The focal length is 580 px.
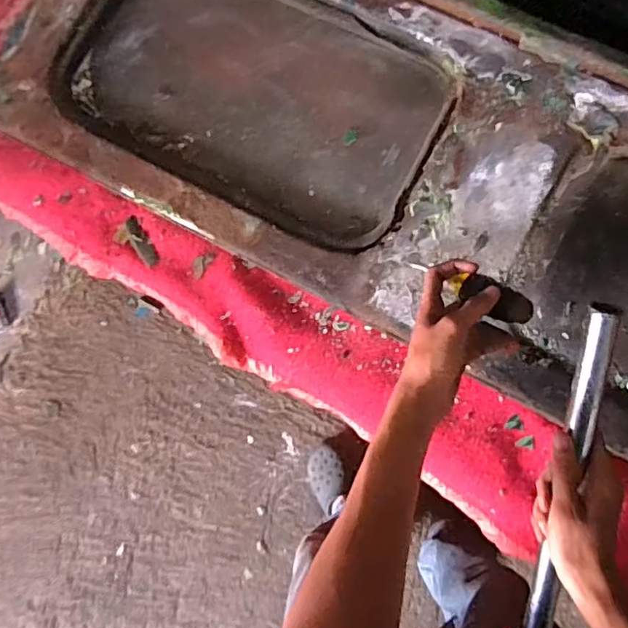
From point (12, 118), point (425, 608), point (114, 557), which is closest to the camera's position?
point (12, 118)

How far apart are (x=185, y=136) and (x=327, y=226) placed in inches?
8.02

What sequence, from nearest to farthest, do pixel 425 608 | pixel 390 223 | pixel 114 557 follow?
pixel 390 223 → pixel 425 608 → pixel 114 557

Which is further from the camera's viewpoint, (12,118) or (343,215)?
(12,118)

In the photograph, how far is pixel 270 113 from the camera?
68.8cm

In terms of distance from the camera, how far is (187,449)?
1.406m

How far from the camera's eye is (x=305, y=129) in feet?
2.221

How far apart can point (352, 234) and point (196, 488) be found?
36.61 inches

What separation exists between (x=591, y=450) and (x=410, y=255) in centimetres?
26.2

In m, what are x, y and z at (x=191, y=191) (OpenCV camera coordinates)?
(-0.133, -0.141, 0.674)

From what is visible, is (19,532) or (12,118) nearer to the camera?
(12,118)

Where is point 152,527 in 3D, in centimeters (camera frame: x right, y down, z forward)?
(-34.3, 46.6, 139.5)

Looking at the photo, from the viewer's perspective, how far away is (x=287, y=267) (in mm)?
640

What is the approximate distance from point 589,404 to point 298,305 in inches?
13.96

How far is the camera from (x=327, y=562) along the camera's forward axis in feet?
1.341

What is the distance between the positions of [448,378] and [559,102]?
342 millimetres

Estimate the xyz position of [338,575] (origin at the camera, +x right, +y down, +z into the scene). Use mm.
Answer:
(19, 173, 405)

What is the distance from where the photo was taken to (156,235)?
745mm

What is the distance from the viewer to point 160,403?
4.684 ft

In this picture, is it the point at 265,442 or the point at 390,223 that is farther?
the point at 265,442

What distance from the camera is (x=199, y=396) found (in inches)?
55.23

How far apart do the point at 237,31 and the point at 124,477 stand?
1059mm

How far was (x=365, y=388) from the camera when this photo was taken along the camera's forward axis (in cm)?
66.7
